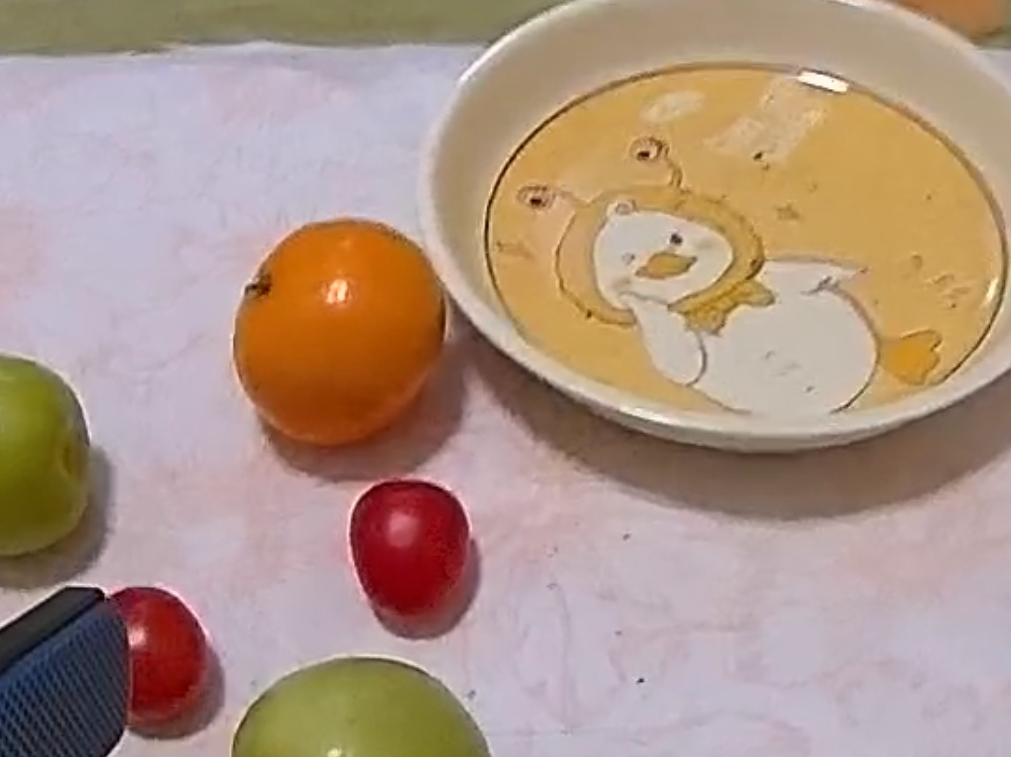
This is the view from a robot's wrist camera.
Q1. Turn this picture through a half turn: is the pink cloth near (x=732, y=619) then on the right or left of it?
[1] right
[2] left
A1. [2]

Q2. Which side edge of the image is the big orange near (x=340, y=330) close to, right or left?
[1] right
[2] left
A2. [2]

